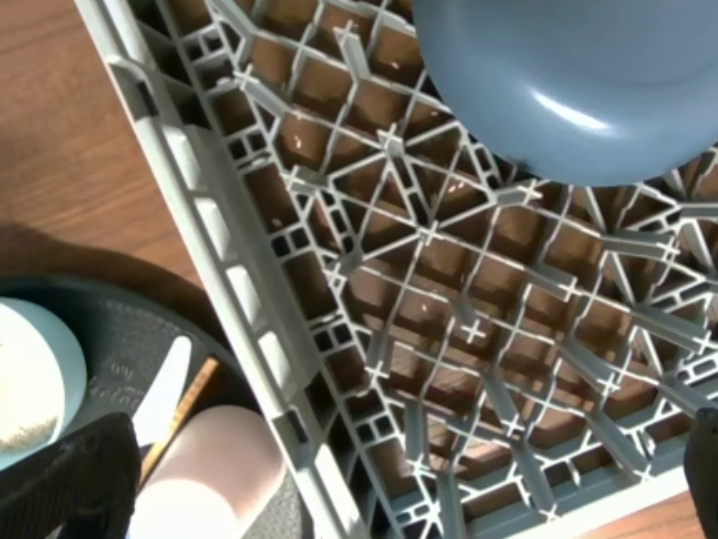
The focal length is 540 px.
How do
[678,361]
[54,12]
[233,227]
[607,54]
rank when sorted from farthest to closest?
[54,12]
[678,361]
[233,227]
[607,54]

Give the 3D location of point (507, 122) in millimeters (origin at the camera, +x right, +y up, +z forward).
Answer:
(73, 72, 255)

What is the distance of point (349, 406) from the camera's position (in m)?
0.367

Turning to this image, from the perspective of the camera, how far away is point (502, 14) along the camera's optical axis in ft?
0.784

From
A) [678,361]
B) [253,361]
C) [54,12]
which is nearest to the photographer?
[253,361]

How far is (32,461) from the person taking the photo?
0.077 m

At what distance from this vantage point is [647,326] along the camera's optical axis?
1.076ft

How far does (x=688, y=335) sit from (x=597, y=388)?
0.207 ft

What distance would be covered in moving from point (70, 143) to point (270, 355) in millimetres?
211

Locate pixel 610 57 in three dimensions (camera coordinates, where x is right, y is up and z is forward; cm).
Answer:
(11.4, 9.6, 23.1)

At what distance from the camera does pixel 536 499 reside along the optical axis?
0.949 feet

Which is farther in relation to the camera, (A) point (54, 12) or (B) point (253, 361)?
(A) point (54, 12)

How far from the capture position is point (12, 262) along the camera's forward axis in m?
0.387

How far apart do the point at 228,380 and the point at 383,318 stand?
111mm

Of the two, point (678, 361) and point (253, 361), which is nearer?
point (253, 361)

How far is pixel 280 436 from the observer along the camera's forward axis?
272mm

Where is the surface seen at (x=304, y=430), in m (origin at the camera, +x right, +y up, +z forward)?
(-0.028, -0.086, 0.294)

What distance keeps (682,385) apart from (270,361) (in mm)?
263

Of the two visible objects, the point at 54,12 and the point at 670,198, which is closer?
the point at 670,198

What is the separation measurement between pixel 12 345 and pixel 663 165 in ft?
1.347

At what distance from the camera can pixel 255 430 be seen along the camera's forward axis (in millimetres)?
354

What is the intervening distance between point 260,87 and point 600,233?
0.231m

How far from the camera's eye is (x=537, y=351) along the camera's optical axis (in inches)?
14.02
